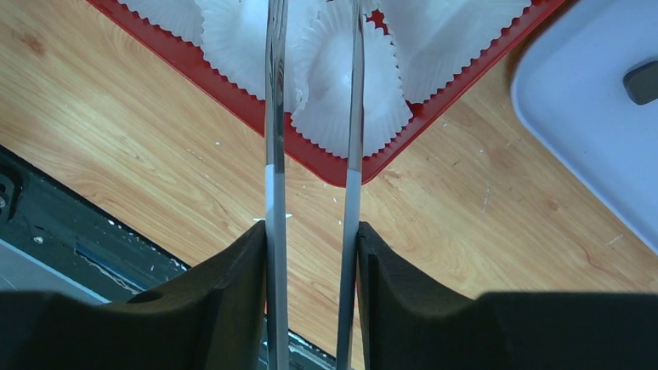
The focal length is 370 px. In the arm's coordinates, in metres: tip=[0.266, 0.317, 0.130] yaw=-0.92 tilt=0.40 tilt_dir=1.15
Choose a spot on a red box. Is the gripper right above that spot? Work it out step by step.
Red box: at (174, 50)
Going straight down, the gripper lands at: (345, 148)
Offset right in the image: about -0.085 m
Offset up in the image: about 0.056 m
Image right, in the arm's axes = (cos(yaw), sin(yaw)) = (cos(-0.92), sin(-0.92)) = (0.606, -0.796)
Image up, in the arm's axes = (-sin(yaw), cos(yaw)) = (0.796, 0.606)
Move = offset right * image right + offset up * image up = -0.085 * (0.606, -0.796) + 0.056 * (0.796, 0.606) = (-0.007, 0.102) m
New position = tip + move = (0.266, 0.317) + (-0.007, 0.102) = (0.259, 0.419) m
Length of the move = sqrt((-0.007)^2 + 0.102^2) = 0.102 m
Lined up (within 0.02 m)? 0.102 >= 0.02, so no
